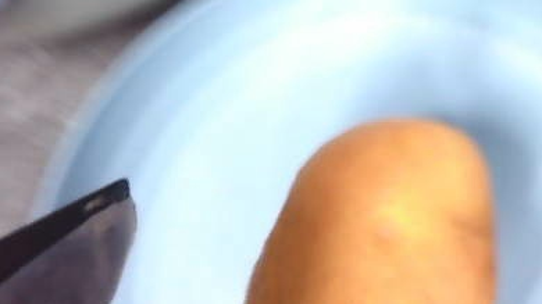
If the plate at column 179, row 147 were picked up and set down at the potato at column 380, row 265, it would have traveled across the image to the right.
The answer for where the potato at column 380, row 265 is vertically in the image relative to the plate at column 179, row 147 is down.
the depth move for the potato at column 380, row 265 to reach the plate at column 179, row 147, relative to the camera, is farther
